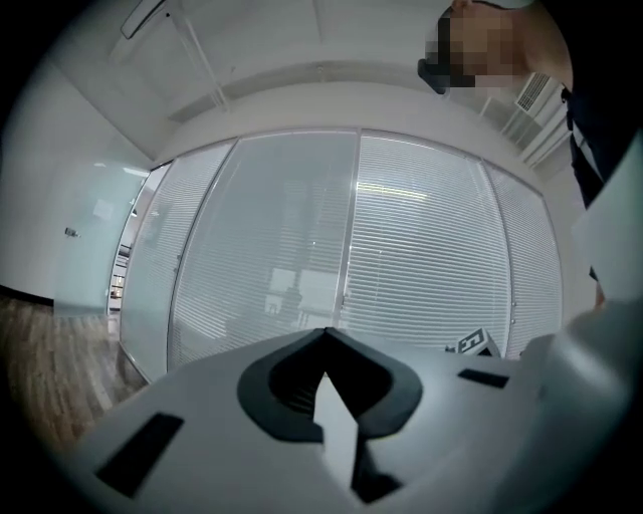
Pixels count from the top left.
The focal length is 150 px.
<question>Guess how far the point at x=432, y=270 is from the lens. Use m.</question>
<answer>The camera is 0.62 m from the point at x=432, y=270.</answer>
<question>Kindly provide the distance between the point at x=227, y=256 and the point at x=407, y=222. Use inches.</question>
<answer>Approximately 38 in.</answer>
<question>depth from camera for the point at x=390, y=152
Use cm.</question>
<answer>Roughly 82 cm from the viewpoint.</answer>
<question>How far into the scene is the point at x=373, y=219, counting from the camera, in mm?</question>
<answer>Somewhere near 727 mm.</answer>
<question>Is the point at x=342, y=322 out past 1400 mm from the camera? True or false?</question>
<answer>false</answer>
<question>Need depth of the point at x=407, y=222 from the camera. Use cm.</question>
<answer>Approximately 70 cm.</answer>
